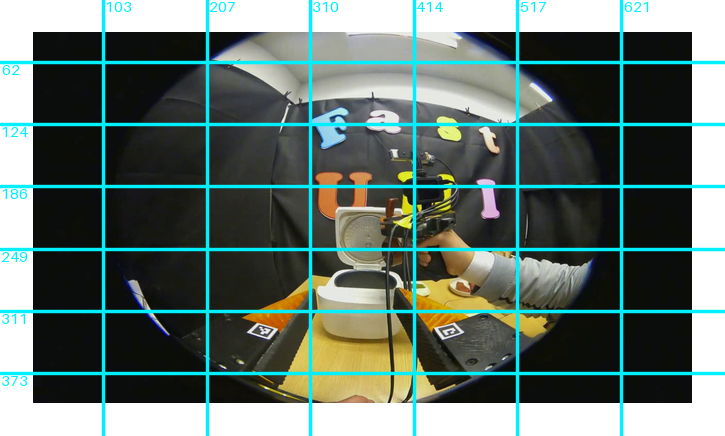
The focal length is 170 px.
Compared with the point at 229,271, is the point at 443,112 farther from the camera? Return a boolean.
true

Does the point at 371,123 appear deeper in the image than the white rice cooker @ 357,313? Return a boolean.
true

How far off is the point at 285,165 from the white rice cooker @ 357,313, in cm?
About 93.2 cm, straight-line.

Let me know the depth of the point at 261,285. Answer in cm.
It's about 74.7 cm away.

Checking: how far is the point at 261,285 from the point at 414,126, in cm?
That's roughly 143.3 cm.

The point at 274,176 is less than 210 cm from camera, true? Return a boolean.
true

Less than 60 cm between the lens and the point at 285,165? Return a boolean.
false

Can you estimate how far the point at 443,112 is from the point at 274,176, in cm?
Around 124.5 cm.

